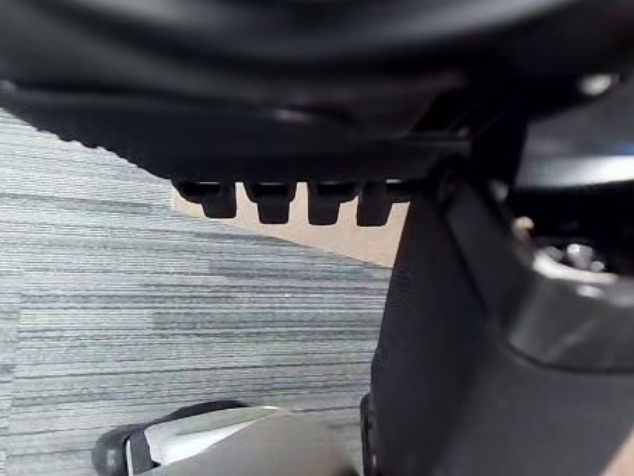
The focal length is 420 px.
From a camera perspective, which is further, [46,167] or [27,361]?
[46,167]

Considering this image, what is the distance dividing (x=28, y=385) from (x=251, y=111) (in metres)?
0.560

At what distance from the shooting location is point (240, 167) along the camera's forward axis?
71 mm

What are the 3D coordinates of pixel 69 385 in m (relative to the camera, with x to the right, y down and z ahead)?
(-0.298, 0.178, 0.475)

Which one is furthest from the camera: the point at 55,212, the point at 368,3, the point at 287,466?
the point at 55,212

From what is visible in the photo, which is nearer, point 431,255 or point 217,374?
point 431,255

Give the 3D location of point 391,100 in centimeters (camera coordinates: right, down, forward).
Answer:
(0.8, -1.5, 4.7)

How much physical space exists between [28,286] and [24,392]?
0.126 meters

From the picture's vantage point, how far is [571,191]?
0.050 m

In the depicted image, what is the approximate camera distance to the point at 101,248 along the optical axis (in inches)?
21.02

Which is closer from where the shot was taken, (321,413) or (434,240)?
(434,240)

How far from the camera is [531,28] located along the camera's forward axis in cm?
4.0

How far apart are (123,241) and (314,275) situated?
274 mm

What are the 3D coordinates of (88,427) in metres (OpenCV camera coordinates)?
(-0.273, 0.226, 0.470)

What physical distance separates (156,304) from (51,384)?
149mm

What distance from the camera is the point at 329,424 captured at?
0.572 m

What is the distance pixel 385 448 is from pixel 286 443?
83mm

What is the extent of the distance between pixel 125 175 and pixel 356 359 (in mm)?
426

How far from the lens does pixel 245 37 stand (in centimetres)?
4.1

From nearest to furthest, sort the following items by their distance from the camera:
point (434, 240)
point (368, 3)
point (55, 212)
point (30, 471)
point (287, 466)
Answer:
point (368, 3) → point (434, 240) → point (287, 466) → point (30, 471) → point (55, 212)

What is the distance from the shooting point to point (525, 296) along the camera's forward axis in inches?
1.74

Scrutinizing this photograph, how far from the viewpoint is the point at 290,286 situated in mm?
612

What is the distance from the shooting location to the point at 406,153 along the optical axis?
6.3 centimetres
